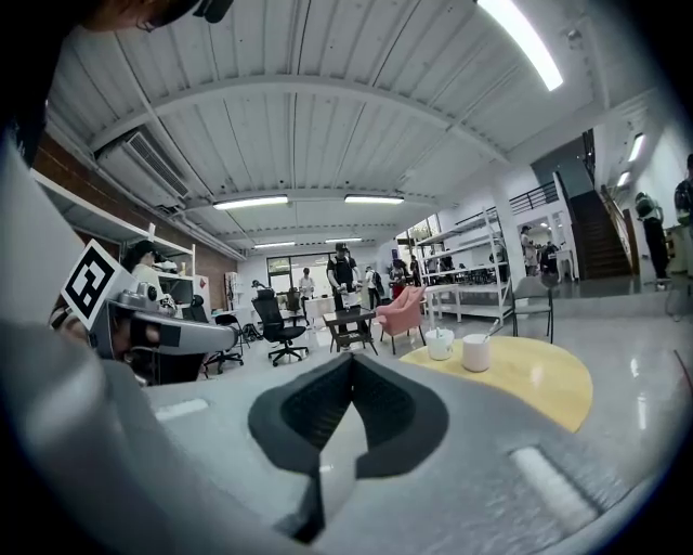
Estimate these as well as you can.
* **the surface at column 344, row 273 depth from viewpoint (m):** 2.50
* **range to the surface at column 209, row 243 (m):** 3.62
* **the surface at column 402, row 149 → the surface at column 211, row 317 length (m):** 4.60
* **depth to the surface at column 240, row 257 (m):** 5.15
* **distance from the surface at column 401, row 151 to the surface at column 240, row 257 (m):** 5.70
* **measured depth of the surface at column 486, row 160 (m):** 2.24
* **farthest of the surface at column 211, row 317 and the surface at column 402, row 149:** surface at column 211, row 317
